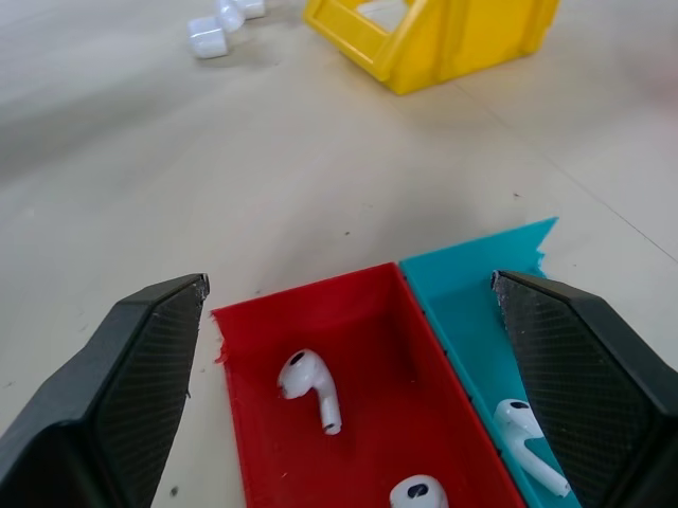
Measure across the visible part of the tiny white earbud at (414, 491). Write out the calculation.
True span ≈ 1.8 cm
Edges: (391, 491), (444, 491)
Apparent span = 444 - 391 = 53 px
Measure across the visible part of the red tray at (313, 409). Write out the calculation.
True span ≈ 8.9 cm
Edges: (234, 424), (460, 384)
Apparent span = sqrt((460 - 234)^2 + (424 - 384)^2) = 230 px
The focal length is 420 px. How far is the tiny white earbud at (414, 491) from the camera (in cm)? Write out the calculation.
Depth = focal length * true span / apparent span = 420 * 1.8 / 53 = 14.3 cm
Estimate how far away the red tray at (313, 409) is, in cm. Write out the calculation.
Depth = focal length * true span / apparent span = 420 * 8.9 / 230 = 16.3 cm
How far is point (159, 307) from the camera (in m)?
0.076
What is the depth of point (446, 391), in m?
0.154
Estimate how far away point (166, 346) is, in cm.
7.6
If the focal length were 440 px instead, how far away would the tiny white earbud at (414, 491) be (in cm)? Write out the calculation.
Depth = focal length * true span / apparent span = 440 * 1.8 / 53 = 14.9 cm
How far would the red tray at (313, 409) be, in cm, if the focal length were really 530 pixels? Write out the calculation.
Depth = focal length * true span / apparent span = 530 * 8.9 / 230 = 20.5 cm
